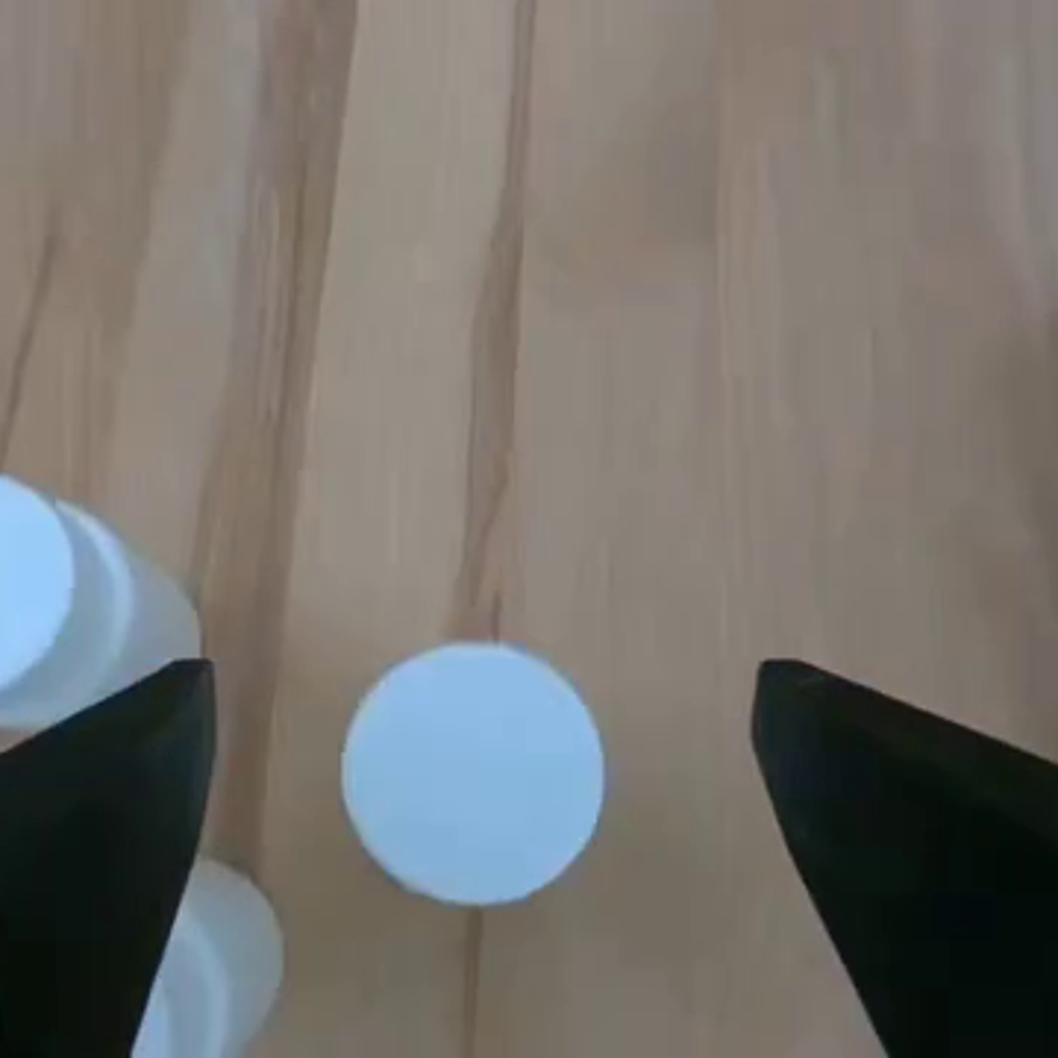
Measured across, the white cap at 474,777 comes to 3.3 centimeters.
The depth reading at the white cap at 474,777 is 12.5 centimeters.
